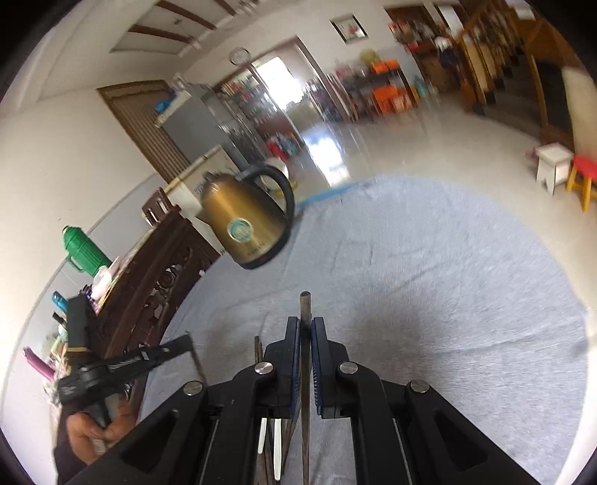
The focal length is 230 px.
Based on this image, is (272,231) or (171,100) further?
(171,100)

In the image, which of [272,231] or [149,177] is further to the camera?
[149,177]

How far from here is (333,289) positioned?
0.350 metres

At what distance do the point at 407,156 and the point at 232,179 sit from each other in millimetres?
1876

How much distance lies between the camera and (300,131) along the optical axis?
409.1cm

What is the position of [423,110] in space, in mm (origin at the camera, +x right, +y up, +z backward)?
(1780, 2238, -2447)

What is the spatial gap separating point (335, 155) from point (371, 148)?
0.527 metres

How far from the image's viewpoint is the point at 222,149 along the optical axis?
219.6cm

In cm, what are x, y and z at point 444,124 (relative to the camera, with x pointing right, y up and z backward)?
(160.3, 156.5, -186.0)

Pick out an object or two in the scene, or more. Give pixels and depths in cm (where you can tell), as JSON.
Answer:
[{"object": "carved chair", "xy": [149, 299], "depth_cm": 58.7}, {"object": "rod", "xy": [305, 310]}]

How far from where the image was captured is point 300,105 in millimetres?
3712

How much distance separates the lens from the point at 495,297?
19.5 cm

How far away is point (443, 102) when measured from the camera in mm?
2371

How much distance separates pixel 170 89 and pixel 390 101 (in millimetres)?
3615

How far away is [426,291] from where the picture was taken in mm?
260

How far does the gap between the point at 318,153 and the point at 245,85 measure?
2.171 meters

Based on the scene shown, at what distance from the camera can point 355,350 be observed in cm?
26.2

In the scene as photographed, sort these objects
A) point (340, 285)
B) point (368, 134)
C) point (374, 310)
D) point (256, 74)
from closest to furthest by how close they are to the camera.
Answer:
point (374, 310) → point (340, 285) → point (368, 134) → point (256, 74)
